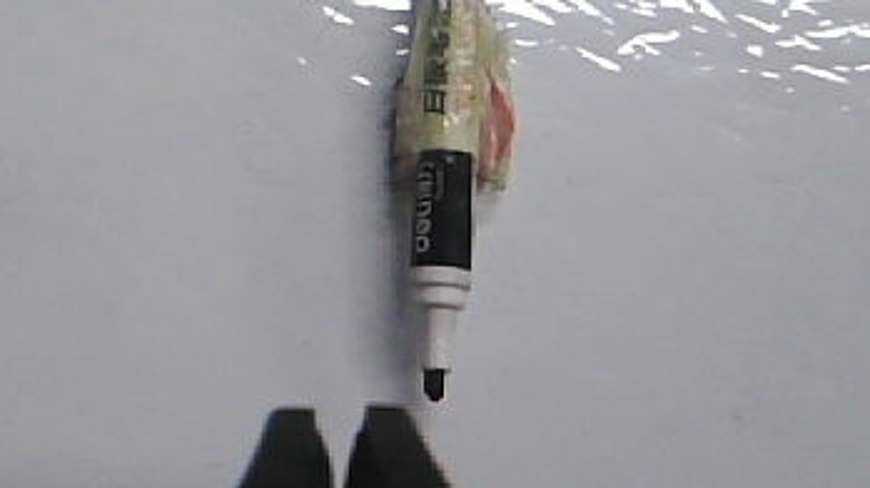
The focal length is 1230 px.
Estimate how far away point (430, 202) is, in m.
0.286
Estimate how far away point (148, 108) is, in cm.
31.2
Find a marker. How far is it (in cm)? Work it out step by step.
Position in the image: (449, 90)
Opposite edges: (417, 124), (480, 126)
Size in pixels = sqrt((480 - 417)**2 + (126 - 124)**2) = 63 px
Real size ~ 1.5 cm
Distance = focal length * real size / size in pixels = 1230 * 1.5 / 63 = 29.3 cm
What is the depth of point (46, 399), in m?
0.286
